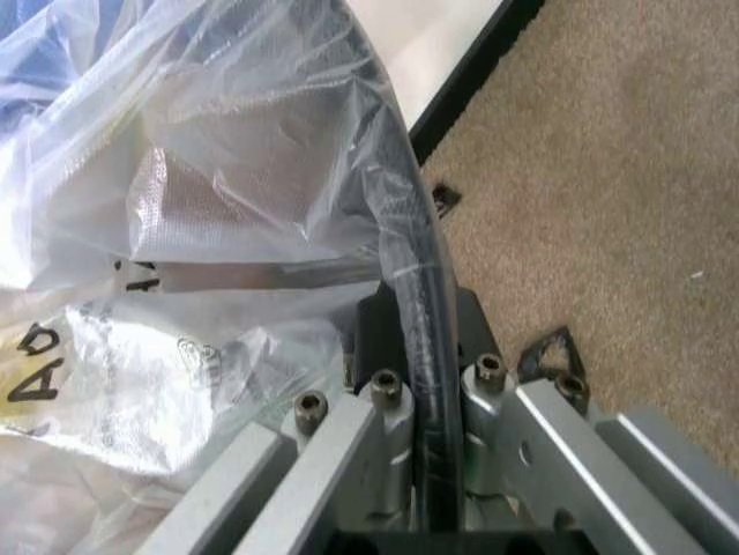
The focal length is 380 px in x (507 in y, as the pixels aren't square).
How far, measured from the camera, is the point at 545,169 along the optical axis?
432 mm

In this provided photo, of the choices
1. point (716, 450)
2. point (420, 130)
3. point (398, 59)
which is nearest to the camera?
point (716, 450)

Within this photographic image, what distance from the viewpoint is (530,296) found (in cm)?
42.1

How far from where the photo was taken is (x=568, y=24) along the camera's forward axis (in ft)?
1.45

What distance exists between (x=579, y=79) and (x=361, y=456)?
470 mm

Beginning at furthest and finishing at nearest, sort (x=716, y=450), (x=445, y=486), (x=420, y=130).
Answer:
1. (x=420, y=130)
2. (x=716, y=450)
3. (x=445, y=486)

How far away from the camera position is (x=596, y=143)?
402mm

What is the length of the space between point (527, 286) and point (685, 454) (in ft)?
1.25

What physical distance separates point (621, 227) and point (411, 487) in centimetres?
38.1

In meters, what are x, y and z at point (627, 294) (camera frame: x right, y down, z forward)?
(0.253, 0.009, 0.361)

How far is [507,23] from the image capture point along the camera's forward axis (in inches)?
18.11

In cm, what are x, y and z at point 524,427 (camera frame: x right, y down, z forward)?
(3.3, 2.3, 7.8)

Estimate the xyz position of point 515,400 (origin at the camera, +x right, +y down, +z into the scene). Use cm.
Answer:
(3.2, 1.9, 8.1)

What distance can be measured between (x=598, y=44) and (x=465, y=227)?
0.21 m

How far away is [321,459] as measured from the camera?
0.226ft

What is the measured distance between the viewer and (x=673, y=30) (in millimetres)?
373

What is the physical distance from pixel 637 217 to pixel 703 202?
49mm

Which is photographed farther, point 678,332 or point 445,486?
point 678,332

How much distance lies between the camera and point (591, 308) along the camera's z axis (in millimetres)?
380

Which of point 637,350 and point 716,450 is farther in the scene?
point 637,350

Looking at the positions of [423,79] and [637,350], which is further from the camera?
[423,79]

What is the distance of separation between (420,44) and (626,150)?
9.31 inches

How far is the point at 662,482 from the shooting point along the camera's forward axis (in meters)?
0.07
